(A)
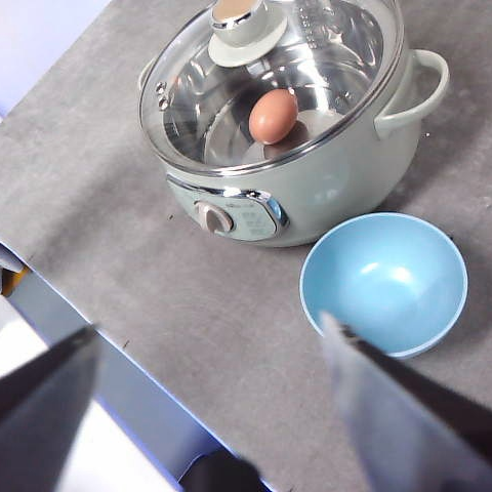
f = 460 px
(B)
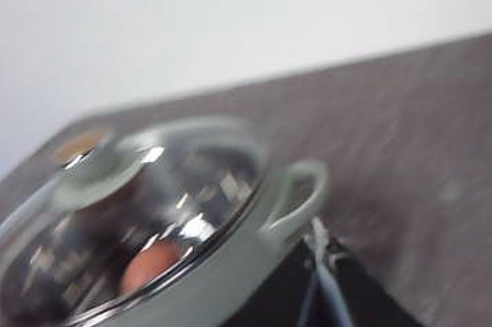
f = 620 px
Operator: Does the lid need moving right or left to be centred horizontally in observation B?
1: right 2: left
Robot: 1
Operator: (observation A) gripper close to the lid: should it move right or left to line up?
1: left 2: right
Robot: 2
